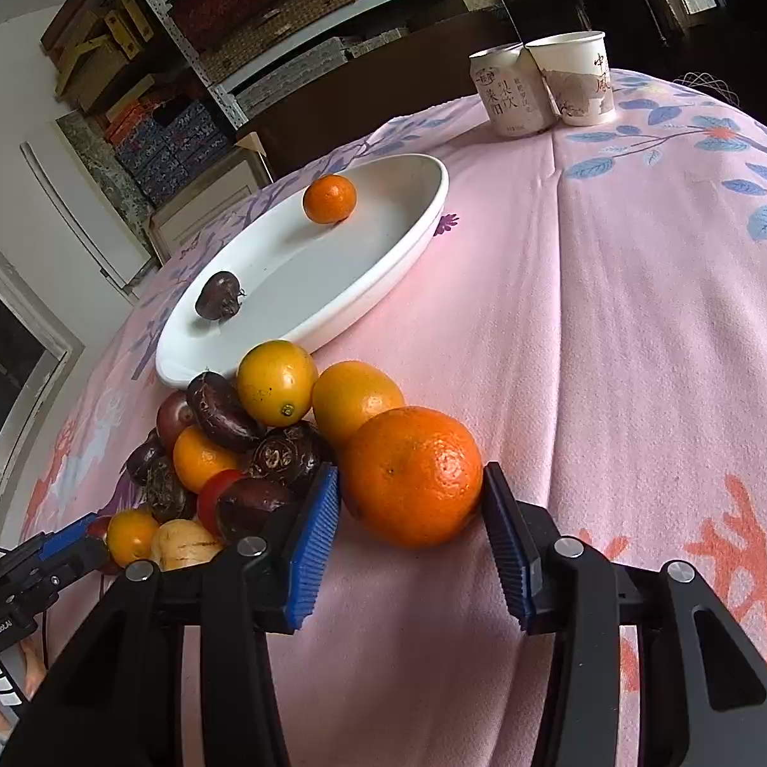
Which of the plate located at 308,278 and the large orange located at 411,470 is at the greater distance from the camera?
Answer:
The plate is deeper.
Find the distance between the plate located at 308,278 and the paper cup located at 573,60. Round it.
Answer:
The distance is about 28cm.
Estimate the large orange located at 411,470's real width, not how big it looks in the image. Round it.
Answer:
About 4cm, judging by the image.
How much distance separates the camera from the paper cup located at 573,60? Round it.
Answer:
The camera is 22cm from the paper cup located at 573,60.
